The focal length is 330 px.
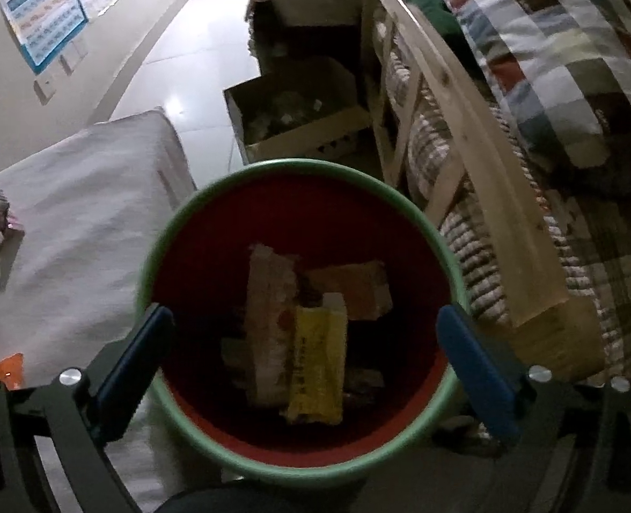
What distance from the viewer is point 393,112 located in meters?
0.530

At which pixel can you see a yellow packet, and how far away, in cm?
(315, 369), 30.0 cm

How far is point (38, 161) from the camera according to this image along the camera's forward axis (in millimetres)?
345

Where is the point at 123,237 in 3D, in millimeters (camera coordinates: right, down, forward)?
(-185, -13, 282)

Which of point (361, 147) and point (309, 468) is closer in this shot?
point (309, 468)

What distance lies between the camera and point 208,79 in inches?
45.12

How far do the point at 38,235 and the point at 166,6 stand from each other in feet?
6.290

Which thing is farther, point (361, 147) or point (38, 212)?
point (361, 147)

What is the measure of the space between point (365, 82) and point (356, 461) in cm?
76.9

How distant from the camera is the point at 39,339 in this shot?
234 millimetres

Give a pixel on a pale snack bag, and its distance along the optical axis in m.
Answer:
(268, 322), 0.319 m

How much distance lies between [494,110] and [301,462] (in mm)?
485

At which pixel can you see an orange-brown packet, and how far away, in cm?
[356,287], 32.9 cm

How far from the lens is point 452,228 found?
318 mm

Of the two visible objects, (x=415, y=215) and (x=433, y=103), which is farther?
(x=433, y=103)

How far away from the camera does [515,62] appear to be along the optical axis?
0.998 feet

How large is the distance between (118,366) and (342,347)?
0.832 ft

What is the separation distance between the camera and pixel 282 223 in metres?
0.306

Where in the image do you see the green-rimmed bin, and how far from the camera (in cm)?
[178, 219], 24.3 cm

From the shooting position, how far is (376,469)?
0.163m

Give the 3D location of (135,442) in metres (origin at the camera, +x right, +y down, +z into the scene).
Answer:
(-0.135, 0.150, 0.199)
